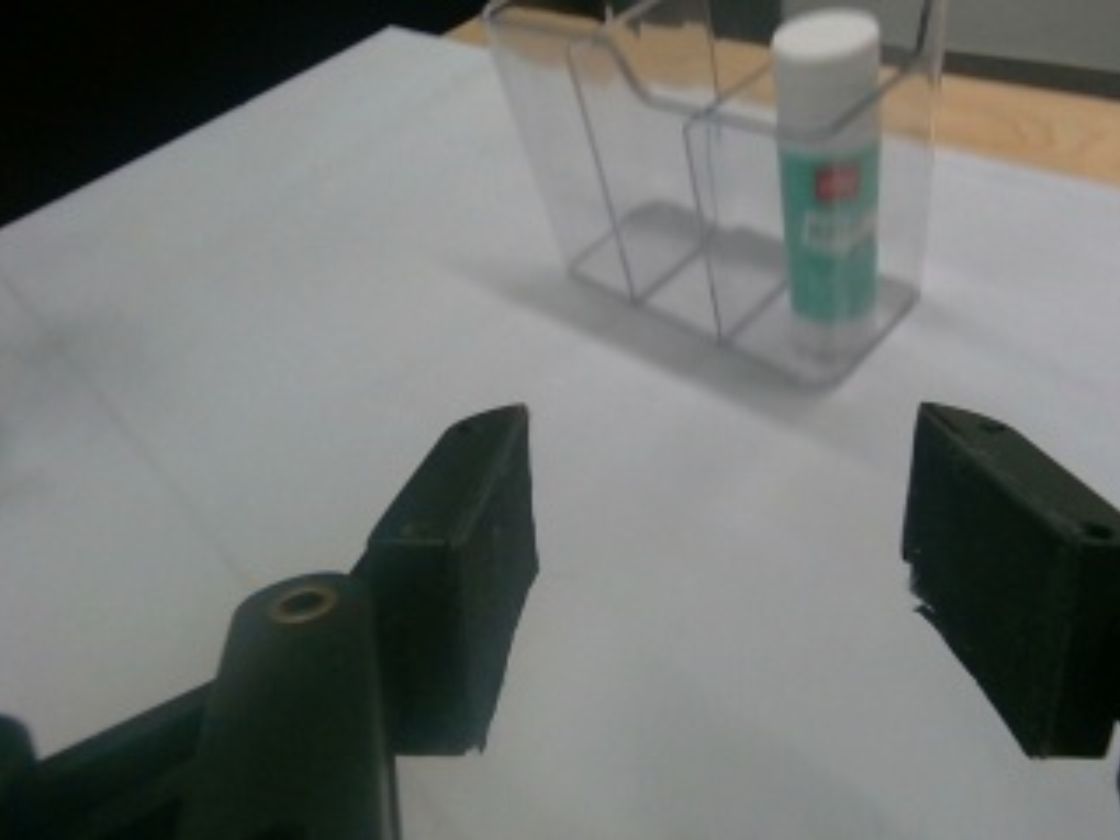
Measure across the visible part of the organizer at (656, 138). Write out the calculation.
Actual size ≈ 13.3 cm
Edges: (540, 192), (929, 192)
Apparent size = 929 - 540 = 389 px
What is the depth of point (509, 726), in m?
0.185
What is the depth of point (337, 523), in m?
0.239
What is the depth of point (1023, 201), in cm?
28.6
